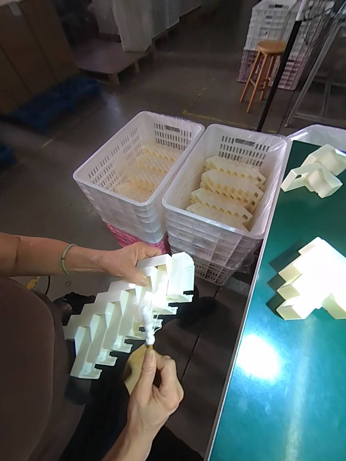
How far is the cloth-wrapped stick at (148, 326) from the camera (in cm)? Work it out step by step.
Opposite edges: (146, 305), (151, 346)
True size: about 6.3 cm
Size in the image = sqrt((151 - 146)^2 + (346 - 305)^2) = 41 px
Focal length: about 180 px
Distance from the camera = focal length * true size / size in the image = 180 * 6.3 / 41 = 27.7 cm
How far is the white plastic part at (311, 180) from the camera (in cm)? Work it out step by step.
Opposite edges: (287, 175), (342, 184)
True size: about 13.4 cm
Size in the image = sqrt((342 - 287)^2 + (184 - 175)^2) = 56 px
Distance from the camera = focal length * true size / size in the image = 180 * 13.4 / 56 = 43.1 cm
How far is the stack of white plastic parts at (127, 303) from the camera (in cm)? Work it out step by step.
Opposite edges: (71, 368), (194, 270)
True size: about 27.4 cm
Size in the image = sqrt((194 - 71)^2 + (368 - 270)^2) = 157 px
Distance from the camera = focal length * true size / size in the image = 180 * 27.4 / 157 = 31.4 cm
